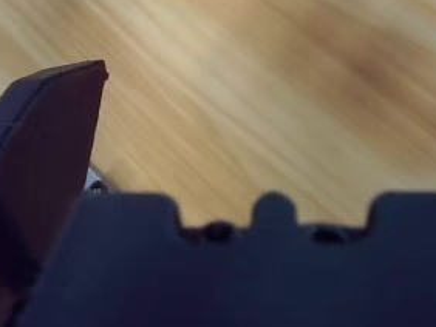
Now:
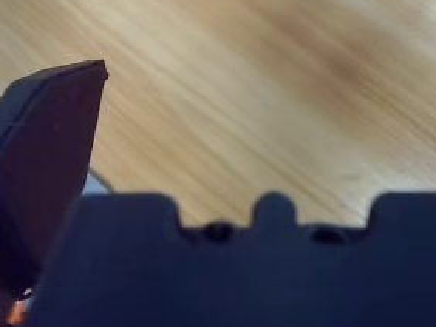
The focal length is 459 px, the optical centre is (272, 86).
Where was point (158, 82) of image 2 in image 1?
[219, 125]
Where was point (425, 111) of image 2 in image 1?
out of view
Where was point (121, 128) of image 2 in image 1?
[177, 174]
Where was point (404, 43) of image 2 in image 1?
out of view
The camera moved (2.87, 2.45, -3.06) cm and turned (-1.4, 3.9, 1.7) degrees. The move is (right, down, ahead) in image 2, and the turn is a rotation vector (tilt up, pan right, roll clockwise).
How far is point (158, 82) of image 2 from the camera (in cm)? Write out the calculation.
Match in image 1: (219, 125)
Lens distortion: small
With the camera's turn undone = (219, 125) rotated by (1.4, -3.9, -1.7) degrees = (188, 116)
Disparity in y = 116 − 82 = 34 px
Pixels from centre = 116 − 86 = 30 px
Depth = (focal length × move down − pixels from centre × move ahead) / disparity = (459 × 2.45 − 30 × (-3.06)) / 34 = (1124.55 − (-91.8)) / 34 = 1216.35 / 34 = 35.8 cm
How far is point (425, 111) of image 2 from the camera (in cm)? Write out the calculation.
Match in image 1: out of view, so can't triangulate
Estimated depth ≈ 32.0 cm
